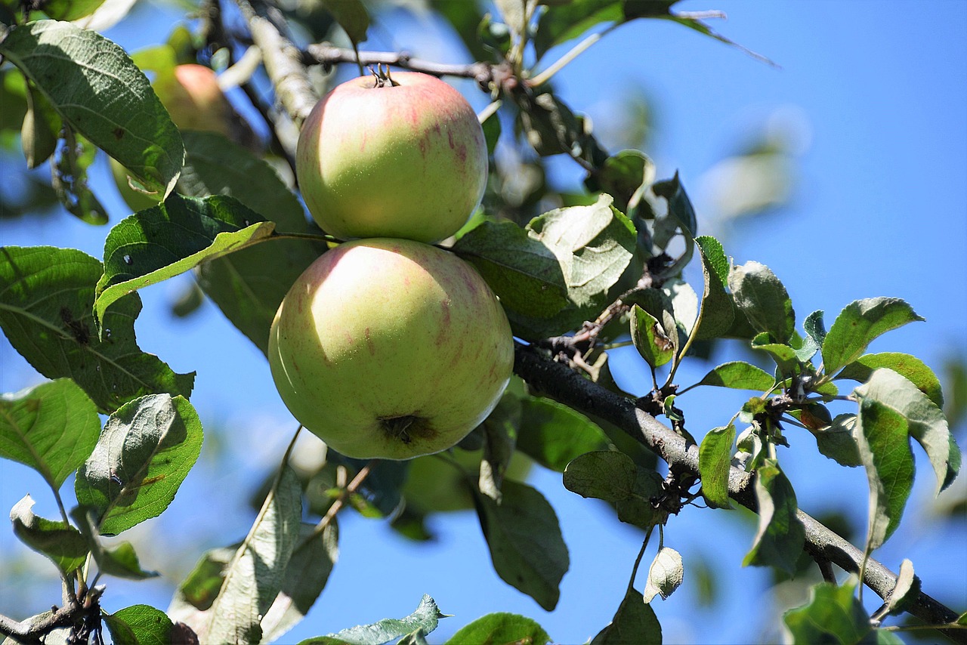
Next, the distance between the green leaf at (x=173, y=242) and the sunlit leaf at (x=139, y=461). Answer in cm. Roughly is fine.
7

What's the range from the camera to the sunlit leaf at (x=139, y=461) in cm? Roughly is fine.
38

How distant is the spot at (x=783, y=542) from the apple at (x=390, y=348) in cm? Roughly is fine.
13

